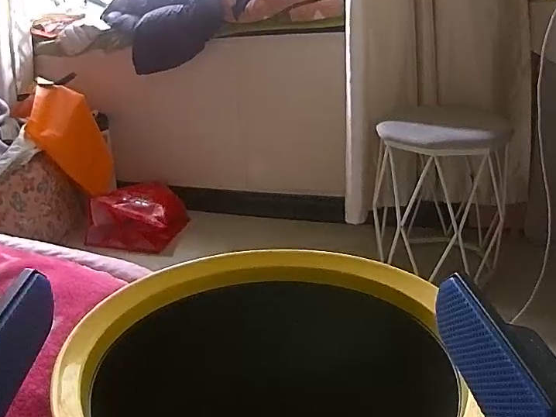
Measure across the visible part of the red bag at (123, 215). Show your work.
Real size ≈ 35.9 cm
Edge pixels: (88, 212), (188, 221)
Apparent size = √((188 − 88)² + (221 − 212)²) = 100 px
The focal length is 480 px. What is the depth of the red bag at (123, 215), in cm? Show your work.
Depth = focal length × real size ÷ apparent size = 480 × 35.9 ÷ 100 = 172.3 cm
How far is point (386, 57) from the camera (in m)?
1.24
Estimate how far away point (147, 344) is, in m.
0.33
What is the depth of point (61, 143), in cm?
156.6
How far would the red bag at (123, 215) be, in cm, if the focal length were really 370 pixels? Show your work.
Depth = focal length × real size ÷ apparent size = 370 × 35.9 ÷ 100 = 132.8 cm
